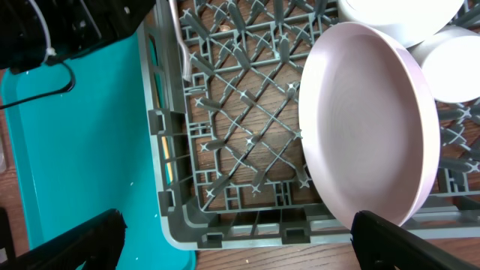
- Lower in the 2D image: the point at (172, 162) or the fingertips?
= The fingertips
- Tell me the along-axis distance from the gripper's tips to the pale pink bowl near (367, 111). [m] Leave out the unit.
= 0.133
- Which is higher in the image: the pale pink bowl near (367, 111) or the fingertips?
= The pale pink bowl near (367, 111)
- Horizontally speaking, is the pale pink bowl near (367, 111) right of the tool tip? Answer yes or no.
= Yes
